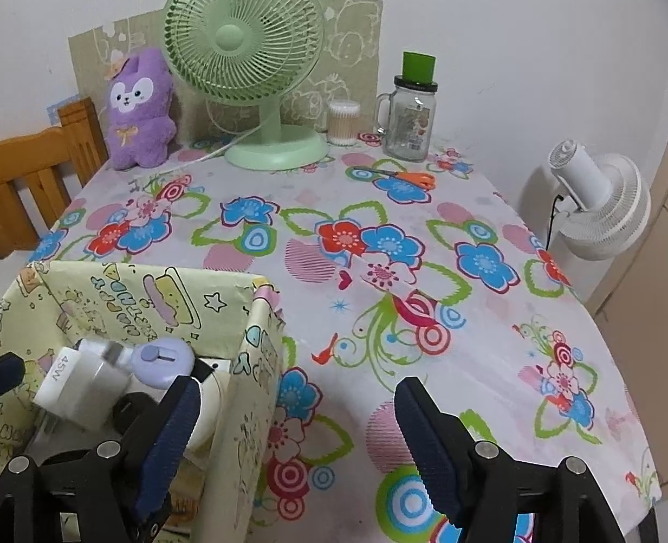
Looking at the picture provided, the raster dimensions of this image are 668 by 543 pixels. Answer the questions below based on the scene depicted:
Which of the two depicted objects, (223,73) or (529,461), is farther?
(223,73)

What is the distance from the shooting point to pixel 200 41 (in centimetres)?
31.6

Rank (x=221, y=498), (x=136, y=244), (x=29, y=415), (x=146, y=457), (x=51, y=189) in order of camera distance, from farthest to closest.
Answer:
1. (x=51, y=189)
2. (x=136, y=244)
3. (x=29, y=415)
4. (x=221, y=498)
5. (x=146, y=457)

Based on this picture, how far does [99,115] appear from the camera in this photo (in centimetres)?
49.6

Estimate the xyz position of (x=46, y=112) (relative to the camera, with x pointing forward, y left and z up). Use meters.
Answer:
(0.447, 0.587, 0.359)

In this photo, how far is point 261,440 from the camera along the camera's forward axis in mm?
157

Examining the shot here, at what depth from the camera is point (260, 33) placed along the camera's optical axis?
1.031ft

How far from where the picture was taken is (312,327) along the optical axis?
0.273m

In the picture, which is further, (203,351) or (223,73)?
(223,73)

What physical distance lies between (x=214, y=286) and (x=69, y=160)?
0.663 metres

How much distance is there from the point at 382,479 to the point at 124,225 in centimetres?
40.6

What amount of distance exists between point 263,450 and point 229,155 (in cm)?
46.5

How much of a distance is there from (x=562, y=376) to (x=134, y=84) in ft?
2.324

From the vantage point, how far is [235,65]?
1.118ft

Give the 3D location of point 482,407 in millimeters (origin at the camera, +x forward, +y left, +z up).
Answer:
(225, -118, -102)

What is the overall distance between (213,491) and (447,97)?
0.727 metres

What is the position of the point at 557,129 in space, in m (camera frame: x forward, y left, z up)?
(0.650, -0.571, 0.363)

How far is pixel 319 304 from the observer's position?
291mm

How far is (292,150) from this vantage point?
1.617ft

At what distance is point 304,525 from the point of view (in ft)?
0.520

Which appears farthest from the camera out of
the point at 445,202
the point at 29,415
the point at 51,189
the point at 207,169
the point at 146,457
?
the point at 51,189

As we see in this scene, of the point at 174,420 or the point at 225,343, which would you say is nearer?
the point at 174,420

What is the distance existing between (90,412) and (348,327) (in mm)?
210
